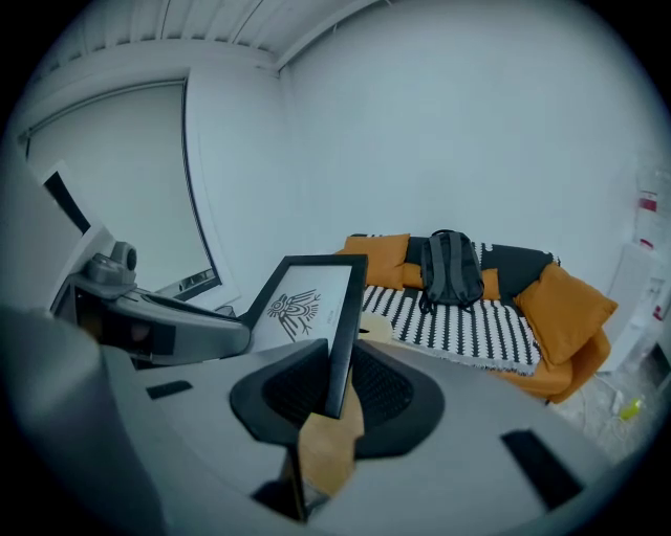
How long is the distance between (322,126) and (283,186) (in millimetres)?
719

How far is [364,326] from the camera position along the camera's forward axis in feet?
1.744

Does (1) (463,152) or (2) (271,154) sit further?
(2) (271,154)

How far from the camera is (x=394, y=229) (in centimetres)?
115.4

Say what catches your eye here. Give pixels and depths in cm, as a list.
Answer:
- dark grey backpack (454,271): 75.7 cm

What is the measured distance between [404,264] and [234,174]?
1.623 meters

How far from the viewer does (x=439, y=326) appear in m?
0.641

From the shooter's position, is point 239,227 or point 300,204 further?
point 300,204

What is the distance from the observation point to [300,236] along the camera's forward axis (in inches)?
69.99

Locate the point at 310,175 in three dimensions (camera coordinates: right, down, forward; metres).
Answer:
(-0.290, -0.906, 1.457)

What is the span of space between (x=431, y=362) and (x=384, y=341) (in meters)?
0.429

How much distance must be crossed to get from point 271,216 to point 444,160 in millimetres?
1543

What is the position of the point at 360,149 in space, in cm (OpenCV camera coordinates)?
(16.3, -91.5, 107.8)

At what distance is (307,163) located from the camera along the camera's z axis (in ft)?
4.691

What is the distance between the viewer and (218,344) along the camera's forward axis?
87 mm

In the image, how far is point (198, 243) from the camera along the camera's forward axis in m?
1.154

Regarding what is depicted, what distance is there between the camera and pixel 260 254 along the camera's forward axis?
1.492 m
